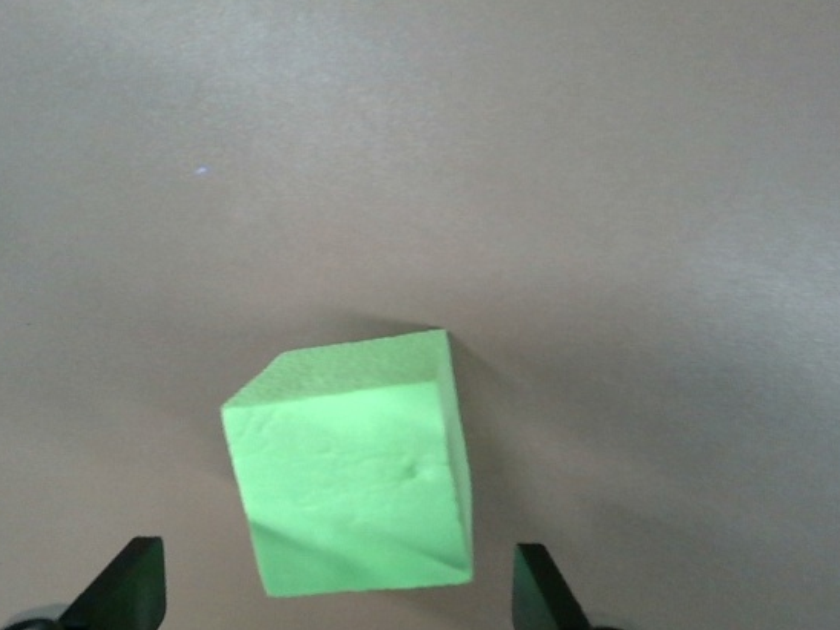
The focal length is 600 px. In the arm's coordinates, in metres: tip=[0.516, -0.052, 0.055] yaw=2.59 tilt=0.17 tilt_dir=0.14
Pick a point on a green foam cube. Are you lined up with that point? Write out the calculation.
Green foam cube: pixel (350, 468)
Going straight down, the gripper lands at: (343, 564)
Error right in the image ≈ 0.002 m
Error up in the image ≈ 0.028 m
Image right, in the arm's axes = (cos(yaw), sin(yaw)) = (cos(2.59), sin(2.59)) = (-0.852, 0.524)
Image up, in the arm's axes = (-sin(yaw), cos(yaw)) = (-0.524, -0.852)
Move = error right × image right + error up × image up = 0.002 × (-0.852, 0.524) + 0.028 × (-0.524, -0.852) = (-0.016, -0.023) m
Goal = tip + move = (0.516, -0.052) + (-0.016, -0.023) = (0.500, -0.075) m
Length of the move = √((-0.016)² + (-0.023)²) = 0.028 m
Lined up (within 0.02 m)? 0.028 ≥ 0.02, so no
